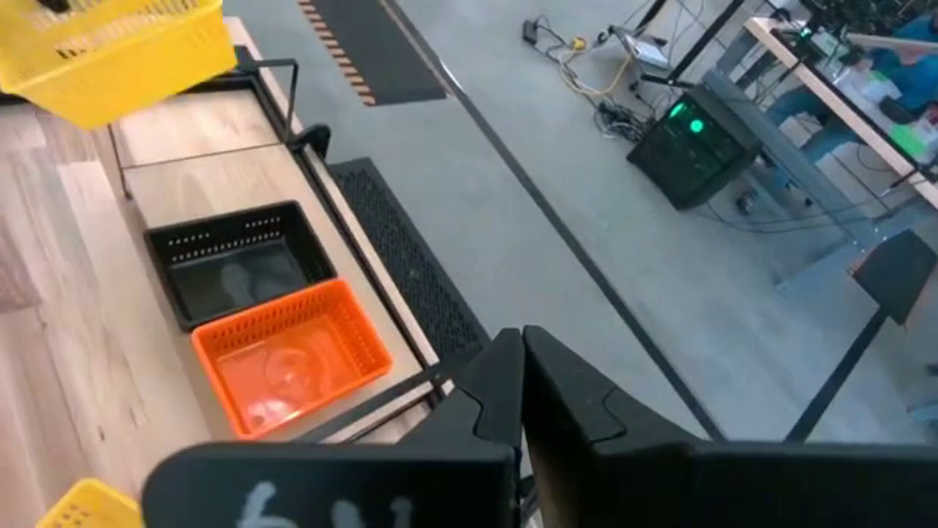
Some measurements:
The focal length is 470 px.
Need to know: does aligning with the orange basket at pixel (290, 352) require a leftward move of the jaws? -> Yes.
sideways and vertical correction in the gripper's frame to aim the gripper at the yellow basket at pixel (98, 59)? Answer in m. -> To center the yellow basket at pixel (98, 59) on the tool axis, the gripper moves 0.267 m left and 0.076 m up.
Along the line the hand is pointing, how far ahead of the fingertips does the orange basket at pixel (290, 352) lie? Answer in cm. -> 33.8 cm or so.
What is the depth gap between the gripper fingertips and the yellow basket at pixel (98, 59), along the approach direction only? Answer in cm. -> 24.8 cm ahead.
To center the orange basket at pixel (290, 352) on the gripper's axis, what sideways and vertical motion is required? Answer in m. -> To line the gripper up with the orange basket at pixel (290, 352) in its own frame, it should move 0.208 m left and 0.206 m down.
